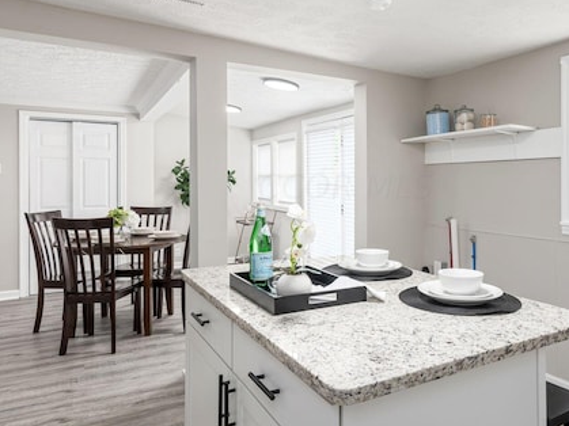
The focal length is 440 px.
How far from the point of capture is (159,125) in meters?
6.86

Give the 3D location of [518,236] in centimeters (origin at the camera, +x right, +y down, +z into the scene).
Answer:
(164, 17, 294)

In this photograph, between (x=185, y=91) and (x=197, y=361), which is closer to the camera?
(x=197, y=361)

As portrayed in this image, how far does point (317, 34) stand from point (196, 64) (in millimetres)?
796

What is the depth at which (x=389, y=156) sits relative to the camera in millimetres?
3635

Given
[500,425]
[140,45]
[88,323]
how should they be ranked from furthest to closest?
[88,323]
[140,45]
[500,425]

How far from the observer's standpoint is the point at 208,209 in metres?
2.91

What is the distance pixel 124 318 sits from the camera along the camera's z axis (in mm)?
4551

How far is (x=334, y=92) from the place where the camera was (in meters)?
4.47

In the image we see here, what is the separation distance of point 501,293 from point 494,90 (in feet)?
7.43

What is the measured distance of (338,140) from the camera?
5118 mm

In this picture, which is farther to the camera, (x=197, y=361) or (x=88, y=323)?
(x=88, y=323)

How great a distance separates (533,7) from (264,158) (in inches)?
212

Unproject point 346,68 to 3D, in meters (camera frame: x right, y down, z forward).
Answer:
(0.50, -1.15, 3.41)

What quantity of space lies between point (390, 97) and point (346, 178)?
60.5 inches

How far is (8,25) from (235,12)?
45.4 inches

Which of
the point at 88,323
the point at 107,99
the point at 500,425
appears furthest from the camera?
the point at 107,99

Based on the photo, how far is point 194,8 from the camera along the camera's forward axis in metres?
2.44

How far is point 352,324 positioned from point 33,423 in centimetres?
230

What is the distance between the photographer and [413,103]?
3727mm

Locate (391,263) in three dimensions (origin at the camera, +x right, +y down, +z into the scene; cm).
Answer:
(45, 21, 183)

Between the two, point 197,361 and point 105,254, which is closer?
point 197,361

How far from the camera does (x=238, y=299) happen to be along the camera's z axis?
151 centimetres
